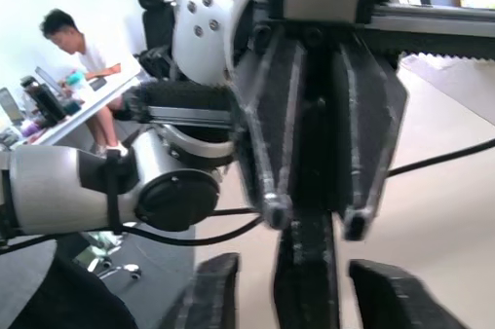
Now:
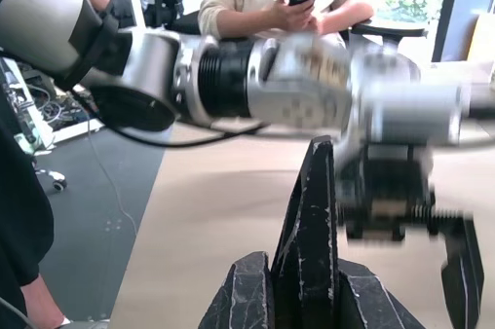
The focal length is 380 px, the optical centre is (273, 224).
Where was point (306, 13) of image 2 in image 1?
hidden
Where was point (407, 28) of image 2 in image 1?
hidden
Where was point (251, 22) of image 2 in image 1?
hidden
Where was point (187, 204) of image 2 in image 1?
hidden
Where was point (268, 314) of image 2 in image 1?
on the gripper
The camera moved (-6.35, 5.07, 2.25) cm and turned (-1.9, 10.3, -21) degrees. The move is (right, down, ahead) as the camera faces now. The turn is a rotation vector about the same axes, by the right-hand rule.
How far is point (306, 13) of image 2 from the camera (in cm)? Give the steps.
In image 1: hidden, so can't triangulate
Depth: about 105.7 cm
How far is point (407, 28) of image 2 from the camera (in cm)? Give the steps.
In image 1: hidden, so can't triangulate
Depth: about 110.9 cm
